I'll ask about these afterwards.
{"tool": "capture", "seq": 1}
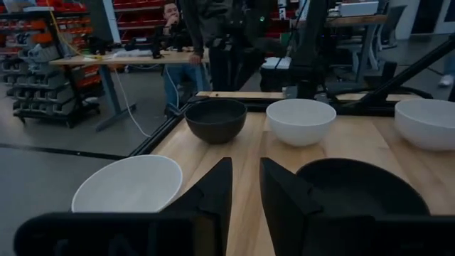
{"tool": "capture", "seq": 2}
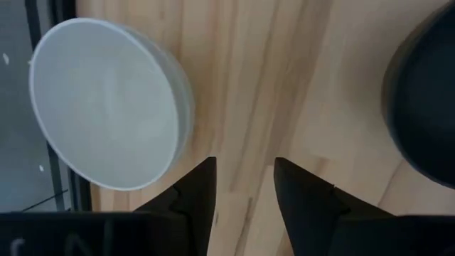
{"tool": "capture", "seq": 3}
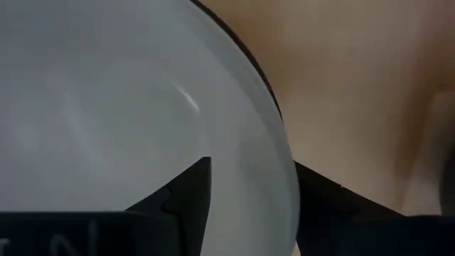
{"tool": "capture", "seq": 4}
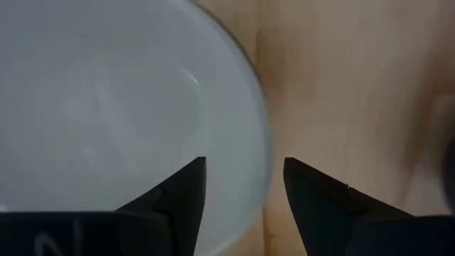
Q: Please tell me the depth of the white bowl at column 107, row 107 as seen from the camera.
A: 20.2 cm
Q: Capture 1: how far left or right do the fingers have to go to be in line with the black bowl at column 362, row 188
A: 18.7 cm right
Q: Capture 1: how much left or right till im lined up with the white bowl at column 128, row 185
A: 18.0 cm left
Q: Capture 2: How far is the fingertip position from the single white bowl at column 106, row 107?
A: 20.2 cm
